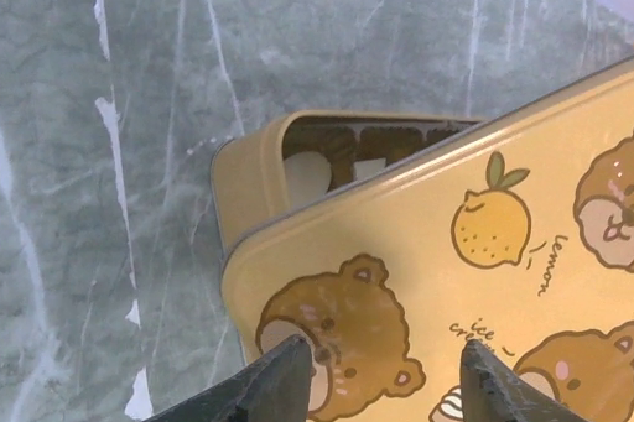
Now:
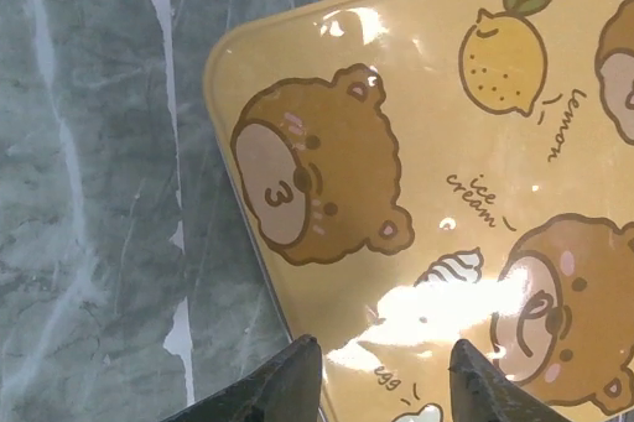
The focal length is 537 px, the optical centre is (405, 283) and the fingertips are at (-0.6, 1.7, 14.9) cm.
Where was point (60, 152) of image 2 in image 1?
[20, 253]
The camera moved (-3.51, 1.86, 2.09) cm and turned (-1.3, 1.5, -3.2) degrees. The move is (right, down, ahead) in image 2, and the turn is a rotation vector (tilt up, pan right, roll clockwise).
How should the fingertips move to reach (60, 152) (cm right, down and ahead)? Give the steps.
In image 1: (20, 253)
Lens distortion: small
With the camera's turn undone = (20, 253) rotated by (1.3, -1.5, 3.2) degrees = (0, 218)
Parallax in y = 218 − 152 = 66 px
Pixels from centre = 218 − 283 = -65 px
Depth = (focal length × move down − pixels from centre × move ahead) / parallax = (537 × 1.86 − (-65) × 2.09) / 66 = (998.82 − (-135.85)) / 66 = 1134.67 / 66 = 17.2 cm
Right of the camera ≈ -11.2 cm
Down from the camera ≈ -4.3 cm
From the fingertips = (right, down, depth) − fingertips = (-11.2, -4.3, 17.2) − (-0.6, 1.7, 14.9) = (-10.6, -6.0, 2.3) cm
Is that point where the fingertips would close? no
